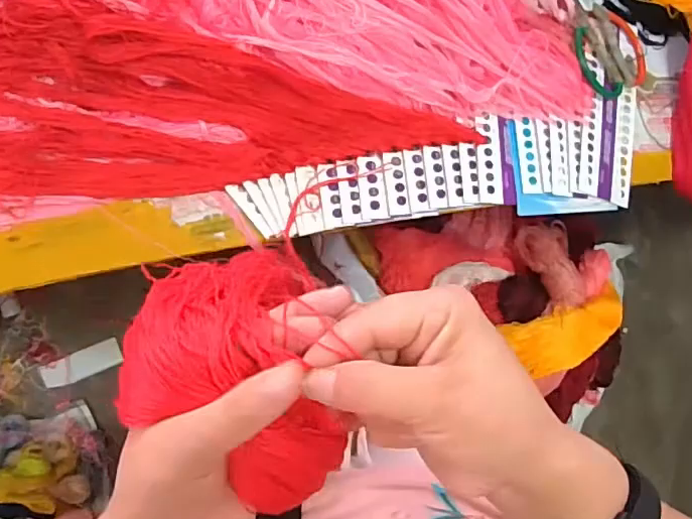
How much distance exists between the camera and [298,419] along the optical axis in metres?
0.244

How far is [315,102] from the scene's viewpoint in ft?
1.883

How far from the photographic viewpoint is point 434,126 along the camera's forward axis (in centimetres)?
62.9

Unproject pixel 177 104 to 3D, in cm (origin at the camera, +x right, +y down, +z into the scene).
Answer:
(-15.2, -14.3, 54.1)

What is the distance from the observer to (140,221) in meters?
0.589

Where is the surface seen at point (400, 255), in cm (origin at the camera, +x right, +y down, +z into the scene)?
(9.8, -0.7, 112.0)

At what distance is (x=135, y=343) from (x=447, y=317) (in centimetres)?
12.3

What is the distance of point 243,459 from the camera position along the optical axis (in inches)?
9.21

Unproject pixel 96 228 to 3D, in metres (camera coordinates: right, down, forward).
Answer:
(-0.244, -0.032, 0.575)

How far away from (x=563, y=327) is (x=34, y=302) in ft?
3.140

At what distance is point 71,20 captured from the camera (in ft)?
1.492

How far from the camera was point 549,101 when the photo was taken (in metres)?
0.662

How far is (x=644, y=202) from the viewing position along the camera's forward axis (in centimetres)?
143.8

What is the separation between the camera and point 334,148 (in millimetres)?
609

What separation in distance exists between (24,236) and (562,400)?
88.8 cm
